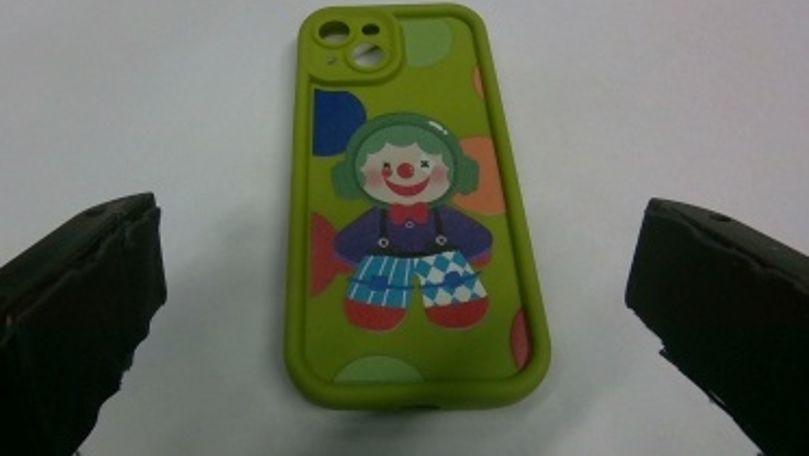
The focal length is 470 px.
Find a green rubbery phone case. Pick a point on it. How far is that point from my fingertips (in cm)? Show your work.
Where the fingertips would meet: pixel (391, 227), depth ≈ 11.4 cm
Green rubbery phone case: pixel (417, 333), depth ≈ 13.5 cm
Ahead = object depth - fingertip depth = 13.5 - 11.4 = 2.1 cm
Right of the fingertips ≈ 0.9 cm
Down from the fingertips ≈ 3.2 cm
Total distance = √(ahead² + right² + down²) = √(2.1² + 0.9² + 3.2²) = 3.9 cm
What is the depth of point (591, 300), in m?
0.149
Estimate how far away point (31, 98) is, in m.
0.194
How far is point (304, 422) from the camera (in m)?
0.136
